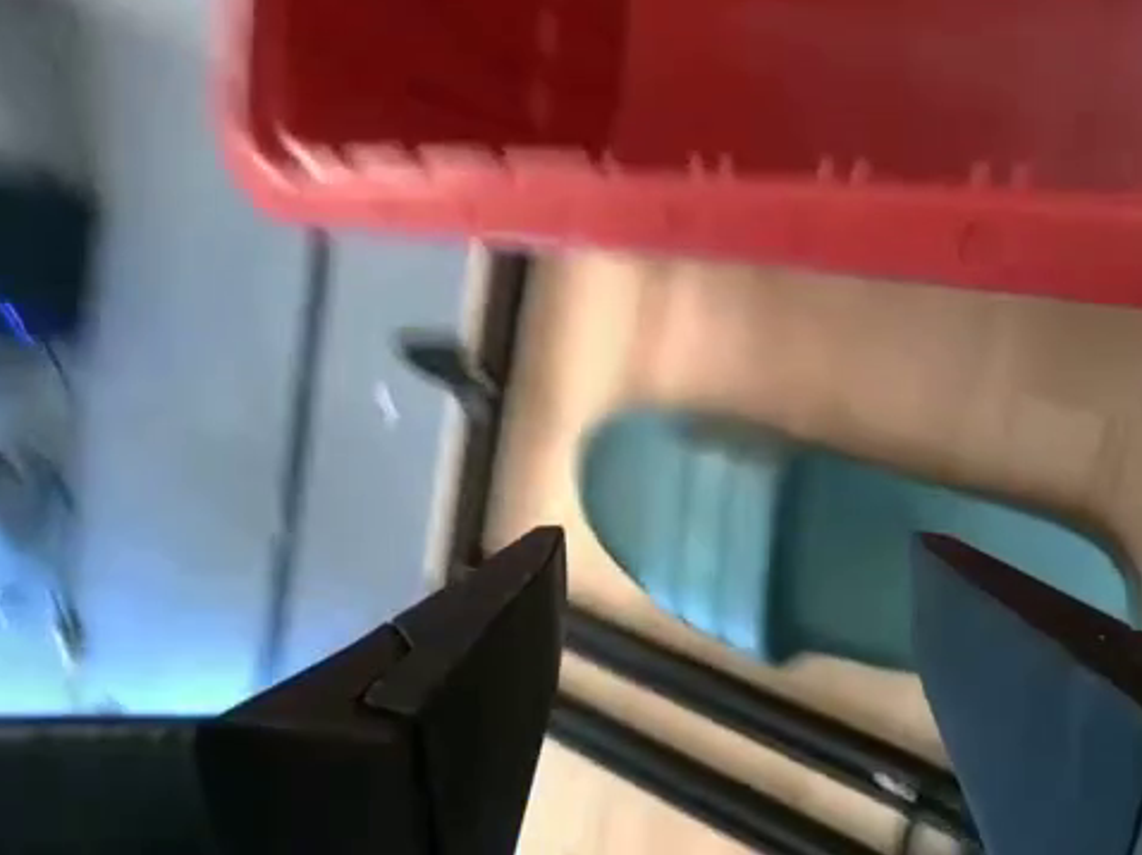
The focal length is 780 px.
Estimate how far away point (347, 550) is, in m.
1.992
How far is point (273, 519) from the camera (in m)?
2.118
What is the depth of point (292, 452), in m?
2.050
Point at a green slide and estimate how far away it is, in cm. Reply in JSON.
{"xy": [756, 526], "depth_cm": 34.8}
